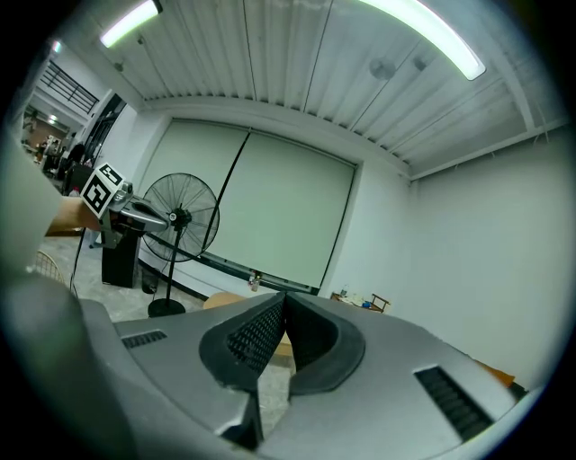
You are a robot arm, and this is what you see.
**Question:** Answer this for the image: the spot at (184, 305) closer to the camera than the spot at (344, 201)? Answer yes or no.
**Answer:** Yes.

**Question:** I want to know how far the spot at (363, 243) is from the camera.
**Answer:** 1.67 m.

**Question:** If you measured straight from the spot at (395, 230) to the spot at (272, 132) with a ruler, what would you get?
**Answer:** 2.37 m.

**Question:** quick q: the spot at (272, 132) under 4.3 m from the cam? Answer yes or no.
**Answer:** Yes.

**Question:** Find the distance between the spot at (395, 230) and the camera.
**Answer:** 1.72 m.

